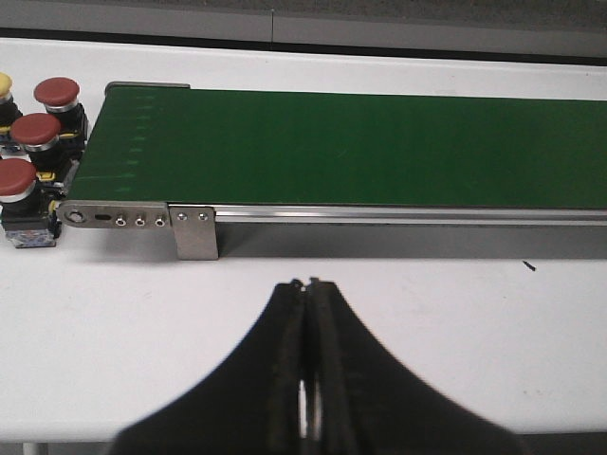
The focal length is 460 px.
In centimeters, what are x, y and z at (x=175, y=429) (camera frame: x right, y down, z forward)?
(-1.6, 2.8, 5.9)

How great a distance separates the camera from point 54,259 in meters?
0.393

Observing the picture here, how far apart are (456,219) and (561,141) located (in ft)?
0.488

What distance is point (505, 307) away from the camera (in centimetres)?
39.3

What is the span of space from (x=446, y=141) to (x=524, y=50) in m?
0.336

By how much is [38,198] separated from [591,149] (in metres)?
0.483

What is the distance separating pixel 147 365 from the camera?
1.116ft

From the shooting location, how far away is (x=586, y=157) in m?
0.424

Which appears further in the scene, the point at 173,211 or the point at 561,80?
the point at 561,80

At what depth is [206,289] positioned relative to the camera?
384 mm

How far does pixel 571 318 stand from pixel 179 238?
33.0 cm

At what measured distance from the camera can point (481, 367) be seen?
1.172 feet

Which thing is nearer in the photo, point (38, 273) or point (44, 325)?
point (44, 325)

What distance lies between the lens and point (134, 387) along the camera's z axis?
329 mm

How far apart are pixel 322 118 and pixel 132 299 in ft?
0.753

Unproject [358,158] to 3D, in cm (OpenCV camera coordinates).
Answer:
(4.7, -4.1, 40.2)

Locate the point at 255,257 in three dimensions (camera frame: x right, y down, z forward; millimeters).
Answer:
(-43, 45, 409)

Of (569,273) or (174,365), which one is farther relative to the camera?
(569,273)

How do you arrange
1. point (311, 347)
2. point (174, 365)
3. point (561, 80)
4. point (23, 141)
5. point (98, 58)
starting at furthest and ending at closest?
point (561, 80)
point (98, 58)
point (23, 141)
point (174, 365)
point (311, 347)

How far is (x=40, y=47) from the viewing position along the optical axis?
0.597 m

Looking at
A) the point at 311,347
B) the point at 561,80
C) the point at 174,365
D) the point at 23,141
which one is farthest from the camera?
the point at 561,80

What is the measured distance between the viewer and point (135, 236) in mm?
414

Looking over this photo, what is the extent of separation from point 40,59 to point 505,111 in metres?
0.545
